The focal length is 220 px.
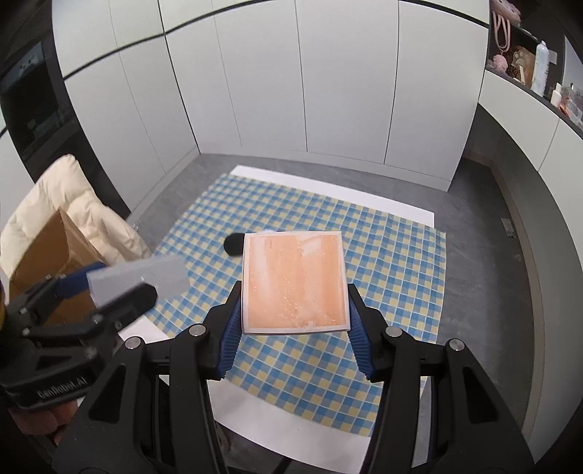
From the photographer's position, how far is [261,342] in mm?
315

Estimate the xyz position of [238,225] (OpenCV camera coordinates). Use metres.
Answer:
(-0.118, -0.011, 0.476)

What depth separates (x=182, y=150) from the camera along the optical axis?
1442mm

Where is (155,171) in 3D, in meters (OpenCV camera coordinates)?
(-0.922, -0.394, 1.269)

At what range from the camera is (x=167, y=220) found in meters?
1.18

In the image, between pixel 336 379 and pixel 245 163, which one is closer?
pixel 336 379

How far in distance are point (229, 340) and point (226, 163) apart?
154.7 centimetres

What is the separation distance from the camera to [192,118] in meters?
1.38

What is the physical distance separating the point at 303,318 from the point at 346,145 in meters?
1.25

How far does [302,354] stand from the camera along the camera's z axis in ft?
0.98

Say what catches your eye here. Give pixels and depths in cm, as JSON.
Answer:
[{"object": "flat peach-coloured box", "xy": [294, 283], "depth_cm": 10.2}]

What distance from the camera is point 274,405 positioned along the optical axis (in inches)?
9.81

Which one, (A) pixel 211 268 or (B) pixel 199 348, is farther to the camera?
(A) pixel 211 268

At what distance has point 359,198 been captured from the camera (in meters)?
0.50

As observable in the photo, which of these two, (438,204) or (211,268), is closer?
(211,268)

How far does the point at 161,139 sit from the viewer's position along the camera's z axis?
1.23 metres

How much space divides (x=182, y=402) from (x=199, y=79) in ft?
5.15

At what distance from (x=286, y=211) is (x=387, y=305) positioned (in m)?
0.28
